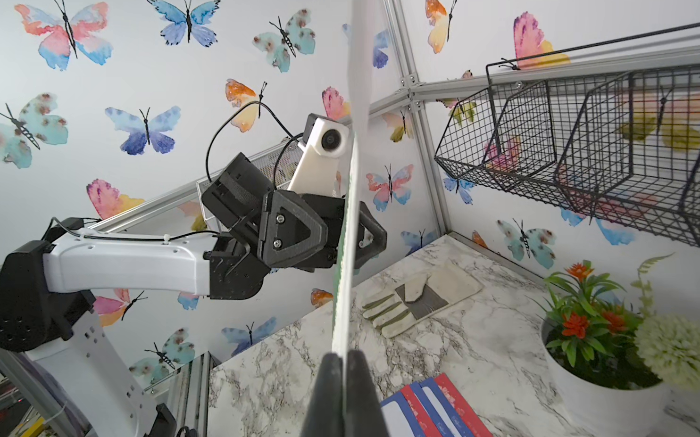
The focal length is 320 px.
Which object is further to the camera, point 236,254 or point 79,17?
point 79,17

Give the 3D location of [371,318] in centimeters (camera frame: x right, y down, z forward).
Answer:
(4.7, 20.7, 73.8)

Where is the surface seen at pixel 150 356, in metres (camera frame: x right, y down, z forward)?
(-0.483, 0.307, 0.766)

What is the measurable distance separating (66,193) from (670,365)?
95.1cm

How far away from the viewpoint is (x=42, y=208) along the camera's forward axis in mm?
603

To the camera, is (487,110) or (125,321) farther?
(125,321)

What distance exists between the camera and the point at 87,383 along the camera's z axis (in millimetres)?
402

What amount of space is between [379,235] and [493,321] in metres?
0.448

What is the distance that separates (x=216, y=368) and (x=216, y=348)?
0.075 m

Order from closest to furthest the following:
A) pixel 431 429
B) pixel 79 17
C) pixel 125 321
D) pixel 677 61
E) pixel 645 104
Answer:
1. pixel 677 61
2. pixel 645 104
3. pixel 431 429
4. pixel 79 17
5. pixel 125 321

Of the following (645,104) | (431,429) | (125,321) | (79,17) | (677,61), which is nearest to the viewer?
(677,61)

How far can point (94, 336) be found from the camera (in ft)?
1.338

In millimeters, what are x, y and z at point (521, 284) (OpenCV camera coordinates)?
(356, 125, 693)

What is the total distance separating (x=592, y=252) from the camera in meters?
0.583

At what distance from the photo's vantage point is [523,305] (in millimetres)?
648

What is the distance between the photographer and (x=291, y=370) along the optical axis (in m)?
0.688

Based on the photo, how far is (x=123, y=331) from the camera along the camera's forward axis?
72.3 centimetres

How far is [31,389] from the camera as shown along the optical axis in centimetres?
63.6

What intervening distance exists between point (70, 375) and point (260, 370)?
378 mm

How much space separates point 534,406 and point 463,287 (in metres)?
0.266

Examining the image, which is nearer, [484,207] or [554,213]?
[554,213]

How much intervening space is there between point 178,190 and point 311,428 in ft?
2.266

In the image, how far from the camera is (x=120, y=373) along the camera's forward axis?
1.444 ft
